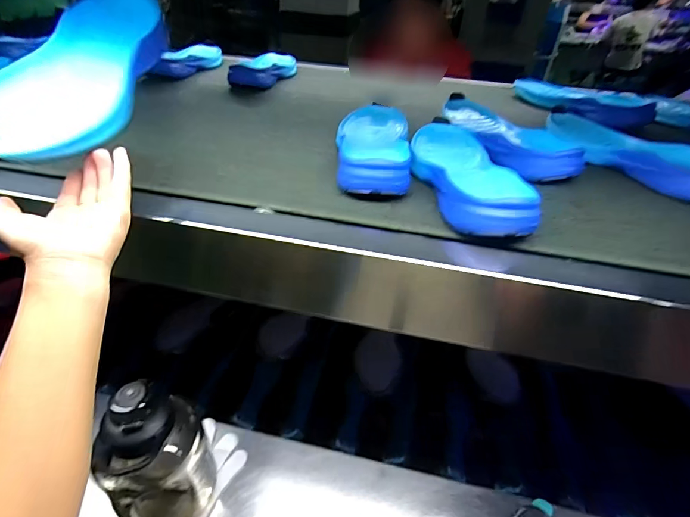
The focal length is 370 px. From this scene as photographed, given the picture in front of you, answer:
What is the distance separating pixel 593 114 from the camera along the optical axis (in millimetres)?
712

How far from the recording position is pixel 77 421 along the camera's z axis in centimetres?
24.9

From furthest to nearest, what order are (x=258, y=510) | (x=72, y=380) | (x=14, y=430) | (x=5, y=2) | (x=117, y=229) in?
(x=5, y=2)
(x=258, y=510)
(x=117, y=229)
(x=72, y=380)
(x=14, y=430)

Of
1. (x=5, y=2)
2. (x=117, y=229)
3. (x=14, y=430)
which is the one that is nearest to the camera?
(x=14, y=430)

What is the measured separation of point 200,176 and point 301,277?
312 mm

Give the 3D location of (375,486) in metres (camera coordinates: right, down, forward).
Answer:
(0.048, 0.353, 0.578)

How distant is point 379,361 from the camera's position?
0.675 meters

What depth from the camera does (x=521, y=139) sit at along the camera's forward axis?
0.573m

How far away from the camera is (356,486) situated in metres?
0.580

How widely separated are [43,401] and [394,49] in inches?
56.01

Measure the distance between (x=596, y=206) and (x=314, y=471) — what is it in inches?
21.77

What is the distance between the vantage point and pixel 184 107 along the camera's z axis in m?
0.681

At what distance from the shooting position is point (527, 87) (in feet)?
2.698

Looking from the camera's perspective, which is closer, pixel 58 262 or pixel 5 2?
pixel 58 262

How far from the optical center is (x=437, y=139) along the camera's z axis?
53.7 centimetres

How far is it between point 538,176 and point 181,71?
781 mm

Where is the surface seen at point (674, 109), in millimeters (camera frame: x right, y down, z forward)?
(675, -305, 763)

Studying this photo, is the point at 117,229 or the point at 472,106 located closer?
the point at 117,229

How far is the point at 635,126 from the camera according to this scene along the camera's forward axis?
26.33 inches

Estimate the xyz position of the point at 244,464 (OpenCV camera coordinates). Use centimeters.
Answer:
(-15.8, 32.1, 58.2)

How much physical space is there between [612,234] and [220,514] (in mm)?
623

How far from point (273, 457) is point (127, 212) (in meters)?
0.457

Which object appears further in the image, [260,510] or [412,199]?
[260,510]
